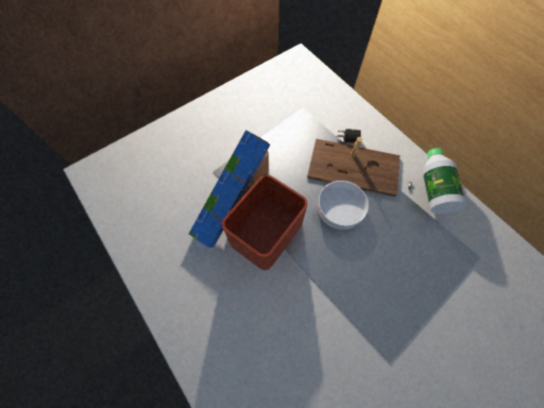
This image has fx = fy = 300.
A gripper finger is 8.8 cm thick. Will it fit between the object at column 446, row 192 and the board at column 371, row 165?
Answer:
No
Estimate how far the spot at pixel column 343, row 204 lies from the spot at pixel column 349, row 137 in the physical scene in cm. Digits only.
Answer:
16.5
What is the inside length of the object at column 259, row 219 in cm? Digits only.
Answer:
12.6
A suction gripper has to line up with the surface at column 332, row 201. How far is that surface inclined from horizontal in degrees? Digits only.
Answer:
0
